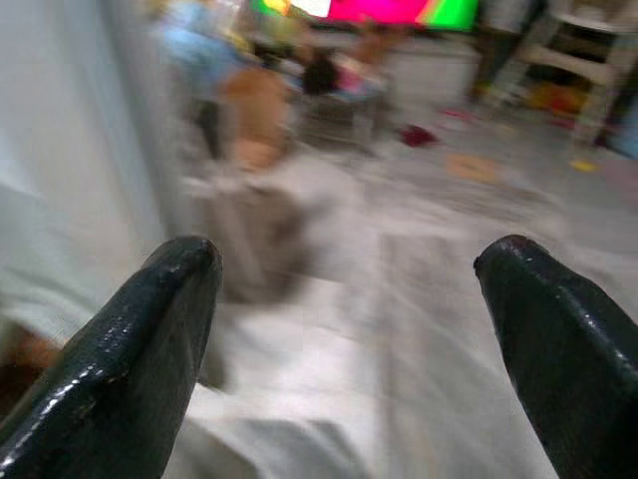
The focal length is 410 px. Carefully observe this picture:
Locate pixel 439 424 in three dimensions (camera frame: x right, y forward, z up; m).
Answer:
(0.258, 0.861, -0.404)

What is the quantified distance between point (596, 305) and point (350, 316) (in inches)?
39.92

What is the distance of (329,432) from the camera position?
2.753 feet

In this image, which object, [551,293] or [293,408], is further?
[293,408]

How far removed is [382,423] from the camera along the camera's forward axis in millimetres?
856

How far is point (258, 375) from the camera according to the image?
0.920 meters

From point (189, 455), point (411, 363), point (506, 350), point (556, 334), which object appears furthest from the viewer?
point (411, 363)

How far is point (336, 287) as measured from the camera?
113.8 cm

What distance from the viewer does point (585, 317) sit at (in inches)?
2.58

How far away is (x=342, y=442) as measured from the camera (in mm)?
827

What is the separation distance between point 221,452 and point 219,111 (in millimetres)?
722

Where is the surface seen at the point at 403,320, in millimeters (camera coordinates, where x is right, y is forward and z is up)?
(222, 1061, -225)

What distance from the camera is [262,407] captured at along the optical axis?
2.849ft

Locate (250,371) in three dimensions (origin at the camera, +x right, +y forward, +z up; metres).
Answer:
(-0.154, 0.925, -0.312)

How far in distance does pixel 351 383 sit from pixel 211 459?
327mm

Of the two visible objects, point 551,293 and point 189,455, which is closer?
point 551,293

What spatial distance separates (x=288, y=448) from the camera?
81.4 centimetres

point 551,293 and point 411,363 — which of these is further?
point 411,363

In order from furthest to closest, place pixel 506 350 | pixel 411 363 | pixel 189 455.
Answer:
1. pixel 411 363
2. pixel 189 455
3. pixel 506 350

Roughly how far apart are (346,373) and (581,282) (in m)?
0.914

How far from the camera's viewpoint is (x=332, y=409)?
87.3cm

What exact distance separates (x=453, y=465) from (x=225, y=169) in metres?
0.783

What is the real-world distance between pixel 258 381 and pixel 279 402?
0.223 feet
